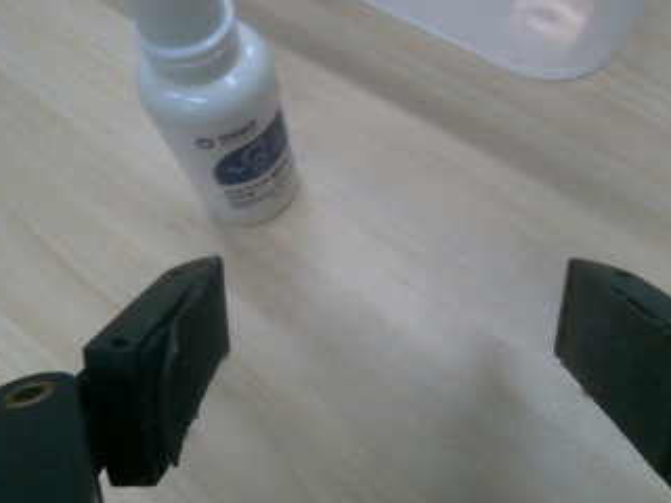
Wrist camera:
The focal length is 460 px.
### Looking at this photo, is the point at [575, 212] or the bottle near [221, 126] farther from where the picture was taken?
point at [575, 212]

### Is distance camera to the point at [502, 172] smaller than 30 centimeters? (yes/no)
Yes.

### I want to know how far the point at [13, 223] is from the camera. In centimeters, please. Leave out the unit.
14.4

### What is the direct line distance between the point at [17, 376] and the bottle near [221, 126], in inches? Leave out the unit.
3.6

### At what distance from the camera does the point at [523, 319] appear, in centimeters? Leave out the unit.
12.4

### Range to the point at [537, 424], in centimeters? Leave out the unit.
11.4

